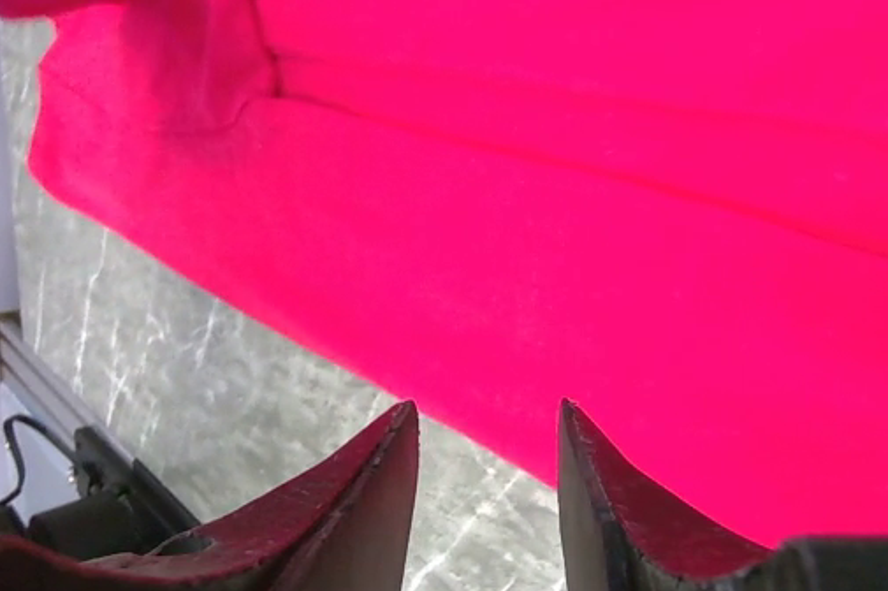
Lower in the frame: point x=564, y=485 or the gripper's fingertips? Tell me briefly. In the frame, point x=564, y=485 appears lower than the gripper's fingertips.
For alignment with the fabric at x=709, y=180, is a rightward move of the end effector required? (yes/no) Yes.
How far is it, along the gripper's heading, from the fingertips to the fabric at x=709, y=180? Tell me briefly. To be level with the fabric at x=709, y=180, the gripper must still advance 8.4 cm.
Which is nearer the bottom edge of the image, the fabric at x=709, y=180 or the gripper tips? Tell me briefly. The gripper tips are closer to the bottom edge than the fabric at x=709, y=180.
